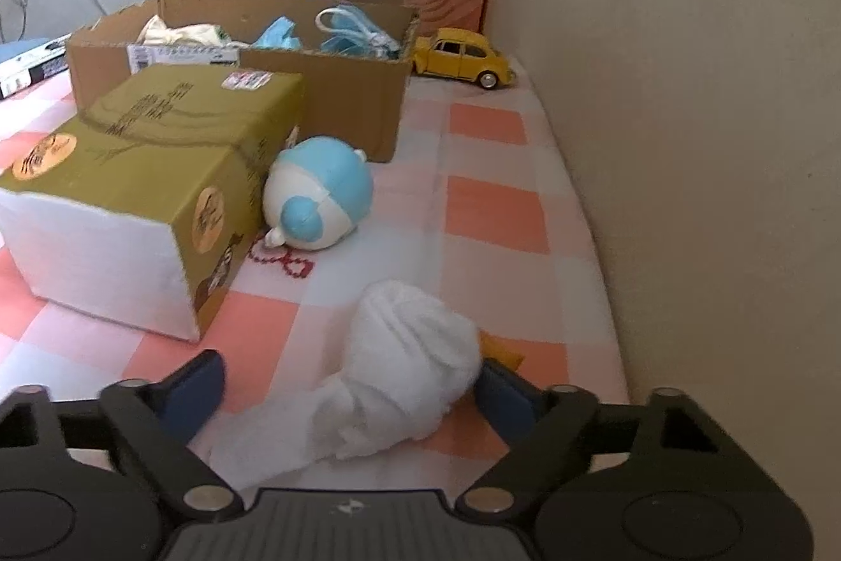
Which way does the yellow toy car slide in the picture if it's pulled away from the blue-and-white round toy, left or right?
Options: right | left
right
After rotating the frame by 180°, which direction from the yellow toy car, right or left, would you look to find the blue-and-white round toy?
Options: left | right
right
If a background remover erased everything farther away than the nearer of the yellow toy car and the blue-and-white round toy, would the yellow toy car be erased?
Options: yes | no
yes
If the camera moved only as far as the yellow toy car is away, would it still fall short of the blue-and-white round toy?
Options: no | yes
no
